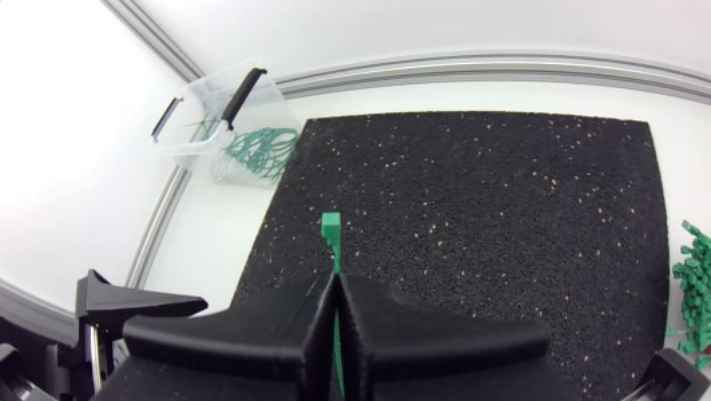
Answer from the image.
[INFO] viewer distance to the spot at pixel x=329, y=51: 56.0 cm
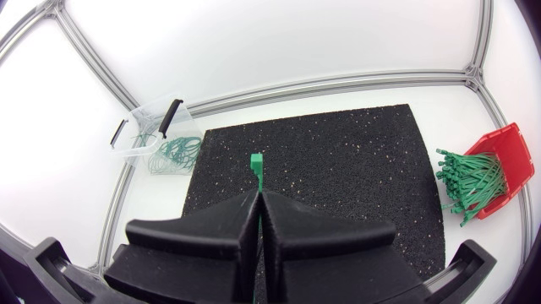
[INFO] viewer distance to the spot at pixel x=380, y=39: 39.3 cm
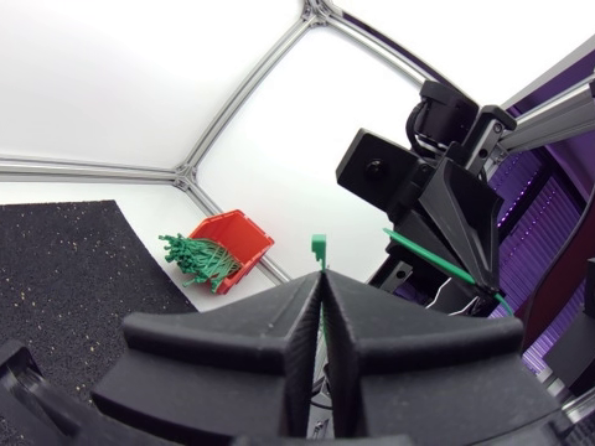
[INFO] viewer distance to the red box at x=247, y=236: 78.9 cm
